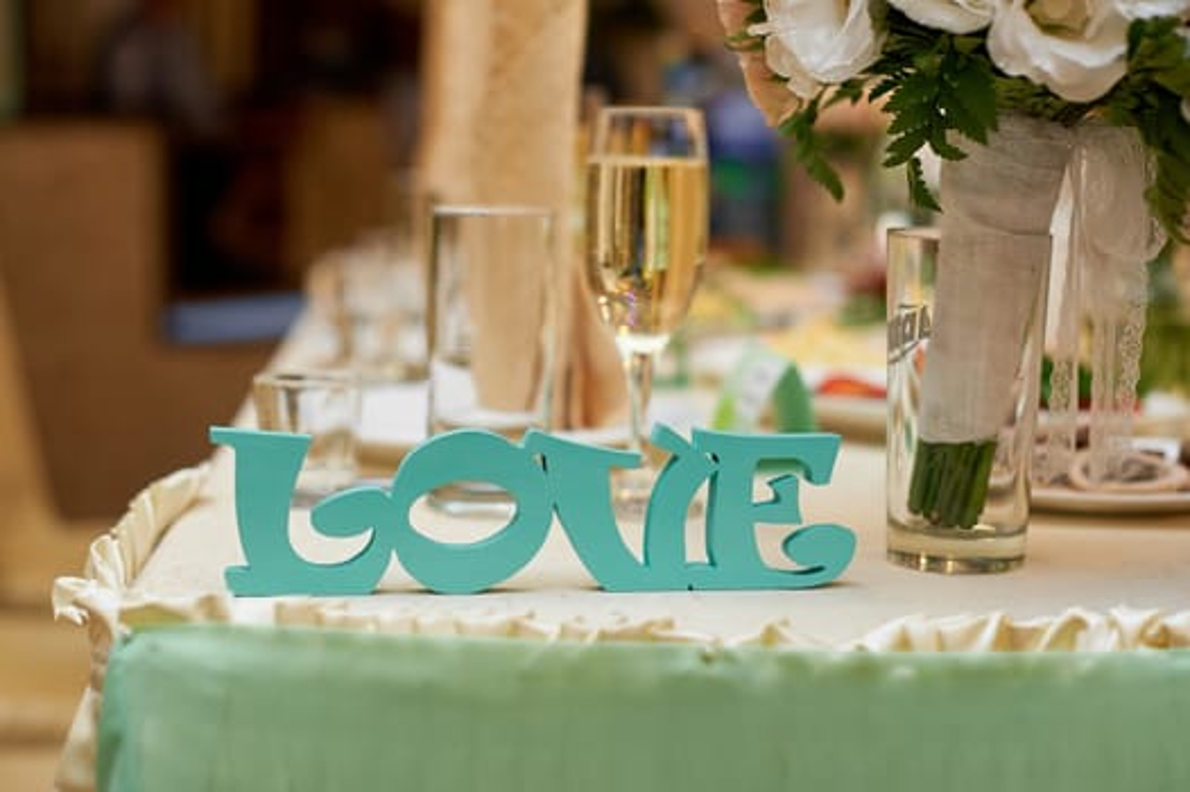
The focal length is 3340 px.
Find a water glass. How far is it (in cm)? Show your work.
Location: (489, 331)
Edge pixels: (478, 510), (498, 207)
Size in the image = √((498 − 478)² + (510 − 207)²) = 304 px
Real size ≈ 14.9 cm
Distance = focal length × real size ÷ size in the image = 3340 × 14.9 ÷ 304 = 163.7 cm
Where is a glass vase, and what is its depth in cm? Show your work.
Location: (960, 397)
Edge pixels: (955, 569), (969, 238)
Size in the image = √((969 − 955)² + (569 − 238)²) = 331 px
Real size ≈ 14.2 cm
Distance = focal length × real size ÷ size in the image = 3340 × 14.2 ÷ 331 = 143.3 cm
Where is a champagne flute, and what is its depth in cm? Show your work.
Location: (645, 247)
Edge pixels: (632, 510), (650, 107)
Size in the image = √((650 − 632)² + (510 − 107)²) = 403 px
Real size ≈ 18.7 cm
Distance = focal length × real size ÷ size in the image = 3340 × 18.7 ÷ 403 = 155.0 cm
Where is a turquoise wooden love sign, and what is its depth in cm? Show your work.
Location: (537, 508)
Edge pixels: (238, 517), (849, 530)
Size in the image = √((849 − 238)² + (530 − 517)²) = 611 px
Real size ≈ 25.2 cm
Distance = focal length × real size ÷ size in the image = 3340 × 25.2 ÷ 611 = 137.8 cm
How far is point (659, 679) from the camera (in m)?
1.26
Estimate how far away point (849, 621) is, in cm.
135.2
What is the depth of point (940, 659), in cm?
127.0
